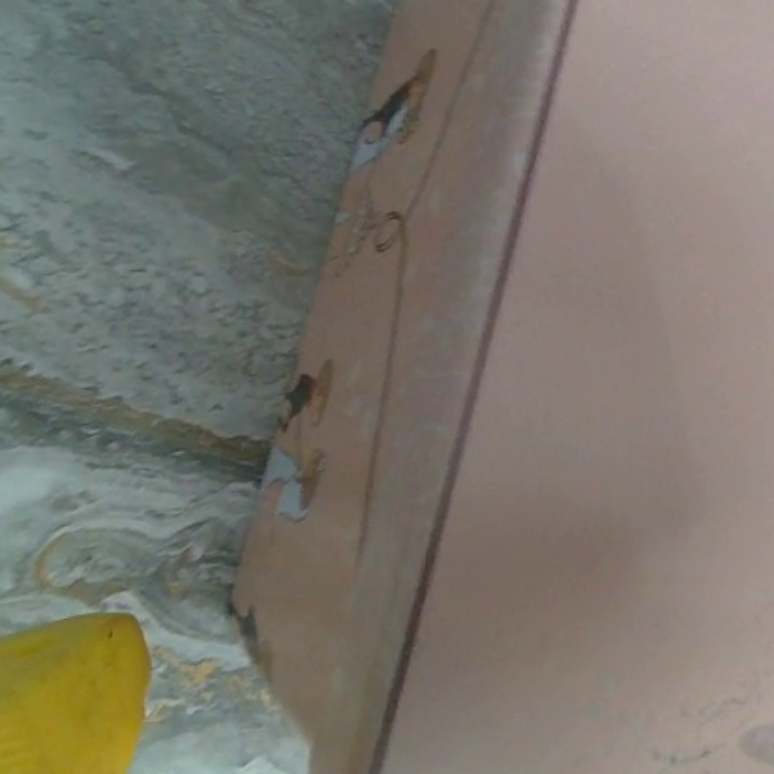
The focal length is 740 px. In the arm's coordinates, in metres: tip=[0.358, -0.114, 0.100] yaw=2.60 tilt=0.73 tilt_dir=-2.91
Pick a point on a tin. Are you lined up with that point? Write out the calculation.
Tin: pixel (668, 394)
Going straight down, the gripper lands at: (491, 647)
Error right in the image ≈ 0.026 m
Error up in the image ≈ 0.032 m
Image right, in the arm's axes = (cos(yaw), sin(yaw)) = (cos(2.60), sin(2.60)) = (-0.857, 0.516)
Image up, in the arm's axes = (-sin(yaw), cos(yaw)) = (-0.516, -0.857)
Move = error right · image right + error up · image up = 0.026 · (-0.857, 0.516) + 0.032 · (-0.516, -0.857) = (-0.039, -0.014) m
New position = tip + move = (0.358, -0.114) + (-0.039, -0.014) = (0.319, -0.128) m
Distance to move = √((-0.039)² + (-0.014)²) = 0.041 m
Lined up (within 0.02 m)? 0.041 ≥ 0.02, so no
